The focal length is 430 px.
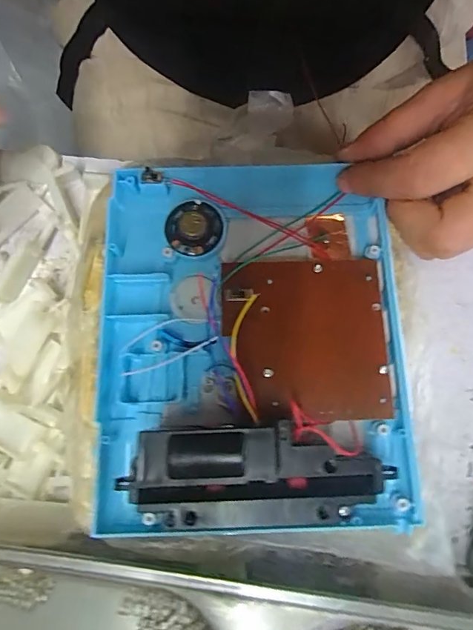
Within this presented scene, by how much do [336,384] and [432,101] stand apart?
14.1 centimetres

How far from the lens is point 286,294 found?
199mm

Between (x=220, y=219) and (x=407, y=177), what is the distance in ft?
0.289

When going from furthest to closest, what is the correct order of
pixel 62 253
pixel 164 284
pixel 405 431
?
1. pixel 62 253
2. pixel 164 284
3. pixel 405 431

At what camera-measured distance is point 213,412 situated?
19.9 cm

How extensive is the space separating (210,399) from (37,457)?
0.092 m

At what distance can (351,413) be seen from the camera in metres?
0.188

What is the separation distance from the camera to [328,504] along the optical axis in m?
0.169

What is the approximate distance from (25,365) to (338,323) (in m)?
0.160

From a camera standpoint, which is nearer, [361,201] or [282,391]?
[282,391]

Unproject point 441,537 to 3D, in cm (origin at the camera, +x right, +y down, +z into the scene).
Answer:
(8.4, 9.0, 18.0)

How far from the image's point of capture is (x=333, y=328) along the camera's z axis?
7.74 inches

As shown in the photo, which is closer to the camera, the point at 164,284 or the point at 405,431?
the point at 405,431

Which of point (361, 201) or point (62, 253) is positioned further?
point (62, 253)

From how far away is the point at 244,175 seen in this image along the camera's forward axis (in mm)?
214

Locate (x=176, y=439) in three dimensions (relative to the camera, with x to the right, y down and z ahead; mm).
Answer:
(-21, 44, 160)

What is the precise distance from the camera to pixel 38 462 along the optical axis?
0.719ft

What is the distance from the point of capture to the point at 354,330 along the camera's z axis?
0.195 m

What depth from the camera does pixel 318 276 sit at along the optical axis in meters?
0.201

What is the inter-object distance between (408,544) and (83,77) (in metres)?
0.407

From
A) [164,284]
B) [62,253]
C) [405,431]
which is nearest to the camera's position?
[405,431]

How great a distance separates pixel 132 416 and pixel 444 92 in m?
0.209

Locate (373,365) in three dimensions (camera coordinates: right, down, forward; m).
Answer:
(0.061, 0.022, 0.191)
